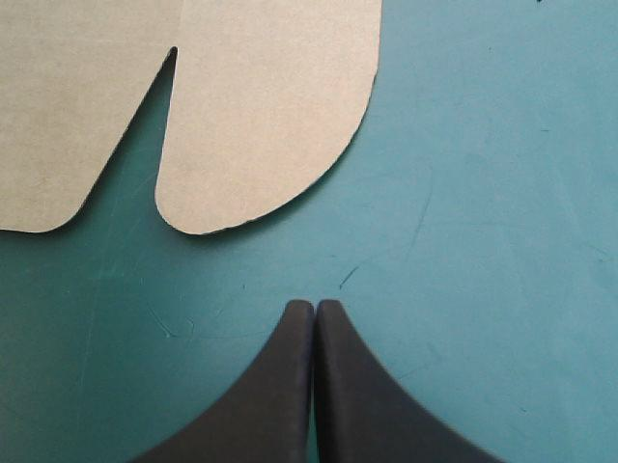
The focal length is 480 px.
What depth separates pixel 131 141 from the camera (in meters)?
0.225

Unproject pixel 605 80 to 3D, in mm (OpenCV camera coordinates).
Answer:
(141, -61, 228)

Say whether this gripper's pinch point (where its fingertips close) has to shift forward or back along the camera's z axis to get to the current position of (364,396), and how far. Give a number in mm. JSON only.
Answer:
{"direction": "back", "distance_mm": 45}

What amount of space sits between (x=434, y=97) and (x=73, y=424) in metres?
0.209

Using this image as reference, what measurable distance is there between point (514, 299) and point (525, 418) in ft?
0.147

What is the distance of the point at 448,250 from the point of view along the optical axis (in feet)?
0.671

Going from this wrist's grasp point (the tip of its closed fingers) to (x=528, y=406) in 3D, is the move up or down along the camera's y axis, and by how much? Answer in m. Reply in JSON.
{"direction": "down", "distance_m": 0.044}

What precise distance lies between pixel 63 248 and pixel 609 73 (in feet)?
0.871

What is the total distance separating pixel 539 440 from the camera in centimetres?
18.1

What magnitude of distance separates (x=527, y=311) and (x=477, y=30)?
0.137 meters

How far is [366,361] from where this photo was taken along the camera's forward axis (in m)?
0.089

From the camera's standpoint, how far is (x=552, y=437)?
0.181 meters

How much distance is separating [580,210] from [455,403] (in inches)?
3.90

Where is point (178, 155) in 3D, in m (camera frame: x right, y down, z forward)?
(-0.060, -0.025, 0.220)

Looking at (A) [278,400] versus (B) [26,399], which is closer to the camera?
(A) [278,400]

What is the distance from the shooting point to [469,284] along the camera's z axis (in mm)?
200

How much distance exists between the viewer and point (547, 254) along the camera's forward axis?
7.98 inches

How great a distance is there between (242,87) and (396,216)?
96 mm

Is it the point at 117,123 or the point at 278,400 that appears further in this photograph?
the point at 117,123

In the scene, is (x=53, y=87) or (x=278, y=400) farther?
(x=53, y=87)

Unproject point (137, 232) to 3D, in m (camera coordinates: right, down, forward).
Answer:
(-0.076, 0.011, 0.213)

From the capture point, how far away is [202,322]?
20.1 centimetres

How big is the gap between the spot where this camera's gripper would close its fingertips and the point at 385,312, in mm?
82

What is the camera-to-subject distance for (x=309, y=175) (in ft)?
0.707

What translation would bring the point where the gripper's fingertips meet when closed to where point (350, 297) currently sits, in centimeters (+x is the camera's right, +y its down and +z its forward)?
(1.6, 0.5, 7.8)
